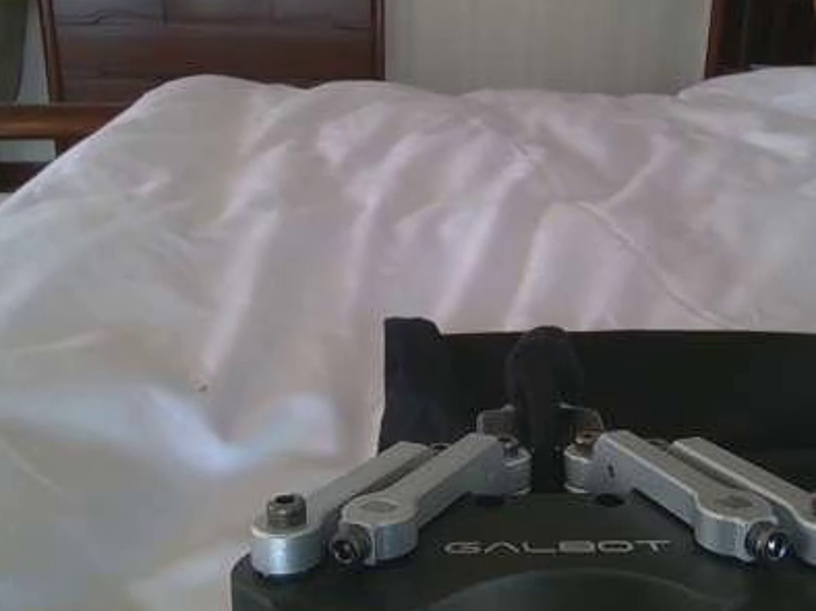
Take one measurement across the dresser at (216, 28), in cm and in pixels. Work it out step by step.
Actual span ≈ 114.0 cm
Opposite edges: (42, 28), (382, 28)
Apparent span = 382 − 42 = 340 px
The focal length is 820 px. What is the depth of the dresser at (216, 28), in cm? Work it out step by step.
Depth = focal length × actual span ÷ apparent span = 820 × 114.0 ÷ 340 = 274.9 cm
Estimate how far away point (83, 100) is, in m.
2.81
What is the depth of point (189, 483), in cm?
31.7
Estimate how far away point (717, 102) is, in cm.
148.1
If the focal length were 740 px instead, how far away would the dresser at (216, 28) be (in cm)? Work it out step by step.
Depth = focal length × actual span ÷ apparent span = 740 × 114.0 ÷ 340 = 248.1 cm
